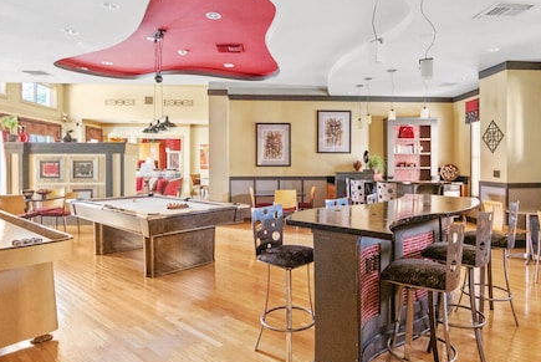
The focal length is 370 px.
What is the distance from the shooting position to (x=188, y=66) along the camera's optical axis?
721 cm

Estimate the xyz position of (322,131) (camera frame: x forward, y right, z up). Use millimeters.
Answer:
(8692, 1262, 1192)

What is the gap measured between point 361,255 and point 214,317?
1.73 m

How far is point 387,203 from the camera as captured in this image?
3261 mm

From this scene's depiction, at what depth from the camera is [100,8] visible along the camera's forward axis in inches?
157

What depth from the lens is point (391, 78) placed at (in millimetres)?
6980

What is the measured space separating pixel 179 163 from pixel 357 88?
32.3 feet

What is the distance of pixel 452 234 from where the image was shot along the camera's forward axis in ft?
6.61

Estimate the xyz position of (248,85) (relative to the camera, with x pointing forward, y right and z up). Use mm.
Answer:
(8381, -490, 2189)

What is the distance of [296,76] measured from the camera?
24.2 ft

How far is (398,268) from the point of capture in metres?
2.22

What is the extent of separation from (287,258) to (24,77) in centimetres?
699

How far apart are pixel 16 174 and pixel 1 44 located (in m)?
3.41

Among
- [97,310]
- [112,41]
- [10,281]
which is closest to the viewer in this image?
[10,281]

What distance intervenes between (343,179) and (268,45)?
3611 millimetres

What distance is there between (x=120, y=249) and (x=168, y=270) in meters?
1.51

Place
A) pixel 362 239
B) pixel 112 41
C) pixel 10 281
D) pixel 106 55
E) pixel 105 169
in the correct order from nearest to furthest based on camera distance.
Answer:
pixel 362 239 → pixel 10 281 → pixel 112 41 → pixel 106 55 → pixel 105 169

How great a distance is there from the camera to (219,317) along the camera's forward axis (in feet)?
11.2

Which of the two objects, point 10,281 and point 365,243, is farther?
point 10,281

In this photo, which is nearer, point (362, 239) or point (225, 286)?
point (362, 239)

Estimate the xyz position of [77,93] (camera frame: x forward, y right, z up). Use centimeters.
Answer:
(1330, -673, 308)

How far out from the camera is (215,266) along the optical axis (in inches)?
198

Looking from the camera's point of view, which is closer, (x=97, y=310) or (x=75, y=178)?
(x=97, y=310)
